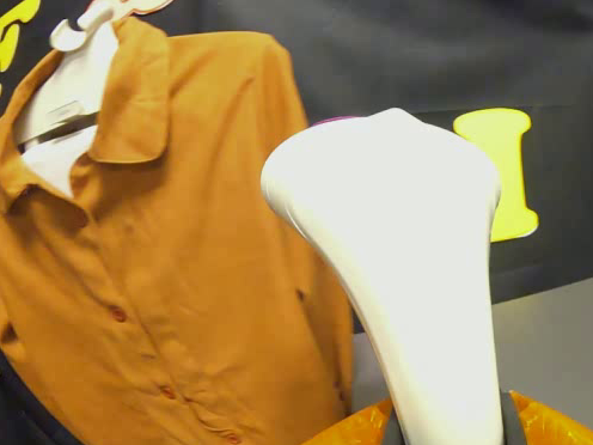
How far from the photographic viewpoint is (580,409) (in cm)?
21.4

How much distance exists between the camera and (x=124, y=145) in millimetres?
286

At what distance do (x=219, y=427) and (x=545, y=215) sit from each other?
833 millimetres

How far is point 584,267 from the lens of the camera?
0.807 metres

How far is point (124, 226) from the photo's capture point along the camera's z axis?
12.23 inches

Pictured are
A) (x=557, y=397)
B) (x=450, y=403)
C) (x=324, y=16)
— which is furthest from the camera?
(x=324, y=16)

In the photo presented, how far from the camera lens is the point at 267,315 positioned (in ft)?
1.006

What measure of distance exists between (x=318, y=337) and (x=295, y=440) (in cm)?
12.6

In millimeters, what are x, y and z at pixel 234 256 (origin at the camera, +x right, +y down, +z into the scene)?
(-49, 29, 305)

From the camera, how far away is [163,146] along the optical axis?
292mm

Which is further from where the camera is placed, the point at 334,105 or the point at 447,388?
the point at 334,105

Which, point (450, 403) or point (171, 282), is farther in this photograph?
point (171, 282)

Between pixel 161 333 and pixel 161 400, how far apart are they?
8.6cm

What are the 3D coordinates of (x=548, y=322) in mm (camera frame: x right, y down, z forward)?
(258, 125, 338)

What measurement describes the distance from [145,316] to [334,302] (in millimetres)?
173

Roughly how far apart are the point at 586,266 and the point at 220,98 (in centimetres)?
98.6

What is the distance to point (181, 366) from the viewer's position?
0.326 metres

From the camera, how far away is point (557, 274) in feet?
2.658

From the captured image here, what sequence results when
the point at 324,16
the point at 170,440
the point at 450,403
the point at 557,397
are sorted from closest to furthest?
1. the point at 450,403
2. the point at 557,397
3. the point at 170,440
4. the point at 324,16

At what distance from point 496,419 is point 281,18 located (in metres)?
0.781

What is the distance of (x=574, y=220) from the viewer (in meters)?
0.775

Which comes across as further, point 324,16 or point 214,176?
point 324,16

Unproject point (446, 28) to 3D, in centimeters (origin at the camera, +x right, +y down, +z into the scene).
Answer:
(26.4, -46.4, 67.1)
